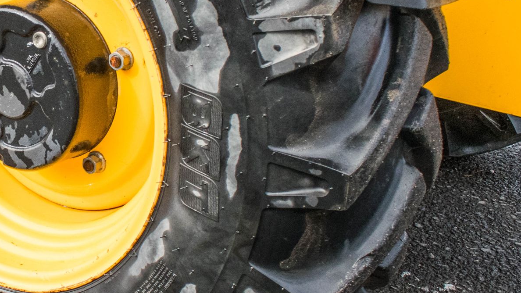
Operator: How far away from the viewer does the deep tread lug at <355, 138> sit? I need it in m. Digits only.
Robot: 1.824
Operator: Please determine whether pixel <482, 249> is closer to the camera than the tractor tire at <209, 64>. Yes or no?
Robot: no
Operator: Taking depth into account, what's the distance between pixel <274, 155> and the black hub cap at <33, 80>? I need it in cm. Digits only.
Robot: 44.7
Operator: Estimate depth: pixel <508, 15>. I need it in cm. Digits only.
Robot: 214.4
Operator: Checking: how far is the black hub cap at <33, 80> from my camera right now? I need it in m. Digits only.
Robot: 2.061
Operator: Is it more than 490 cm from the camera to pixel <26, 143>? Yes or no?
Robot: no
